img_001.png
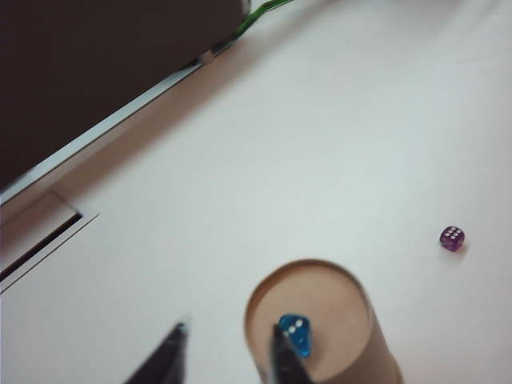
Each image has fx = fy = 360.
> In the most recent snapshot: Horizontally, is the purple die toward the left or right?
right
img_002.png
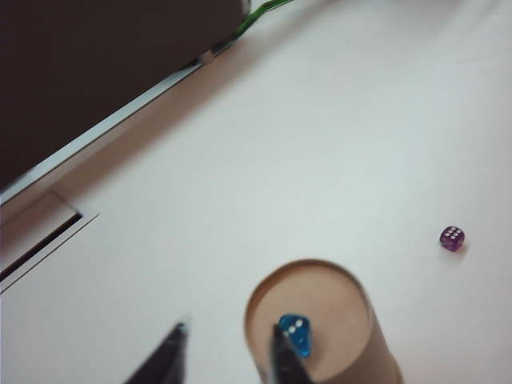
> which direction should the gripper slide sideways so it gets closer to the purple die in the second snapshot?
right
